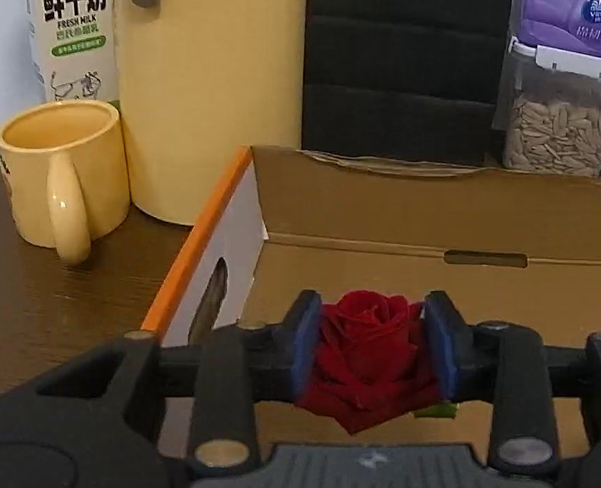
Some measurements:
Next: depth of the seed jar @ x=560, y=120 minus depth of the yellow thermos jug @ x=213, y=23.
The seed jar @ x=560, y=120 is farther from the camera than the yellow thermos jug @ x=213, y=23 by 11 centimeters.
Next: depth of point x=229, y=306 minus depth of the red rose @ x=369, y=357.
Point x=229, y=306 is farther from the camera than the red rose @ x=369, y=357 by 13 centimeters.
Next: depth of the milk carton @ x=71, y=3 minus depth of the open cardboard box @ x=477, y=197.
The milk carton @ x=71, y=3 is farther from the camera than the open cardboard box @ x=477, y=197 by 6 centimeters.
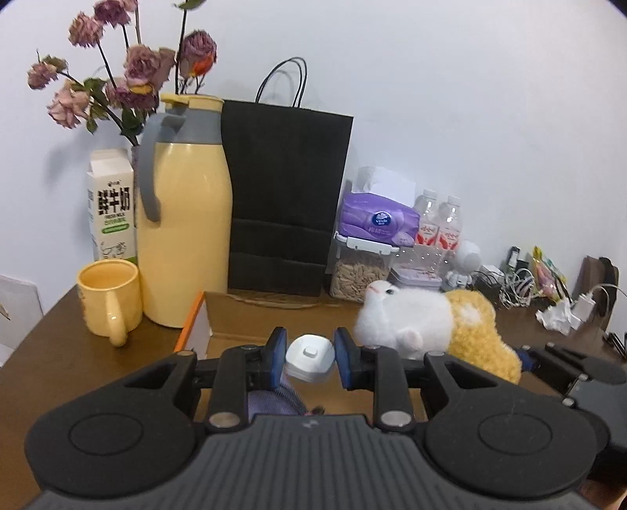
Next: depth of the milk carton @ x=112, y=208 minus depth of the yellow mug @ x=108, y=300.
The milk carton @ x=112, y=208 is farther from the camera than the yellow mug @ x=108, y=300 by 9 centimeters.
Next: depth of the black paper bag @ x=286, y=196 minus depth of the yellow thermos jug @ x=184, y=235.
The black paper bag @ x=286, y=196 is farther from the camera than the yellow thermos jug @ x=184, y=235 by 14 centimeters.
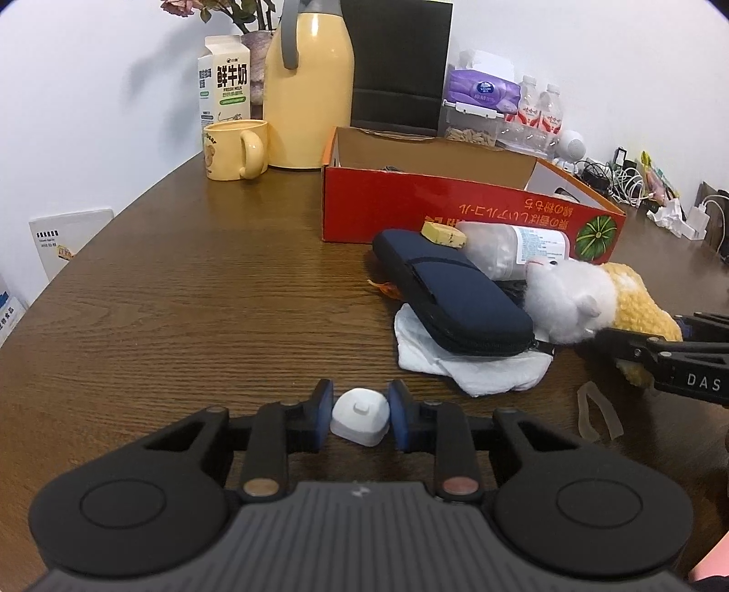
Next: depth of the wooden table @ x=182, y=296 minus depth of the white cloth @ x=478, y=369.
The wooden table @ x=182, y=296 is farther from the camera than the white cloth @ x=478, y=369 by 5 centimeters.
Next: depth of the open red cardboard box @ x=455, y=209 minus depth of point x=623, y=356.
The open red cardboard box @ x=455, y=209 is farther from the camera than point x=623, y=356 by 12 centimeters.
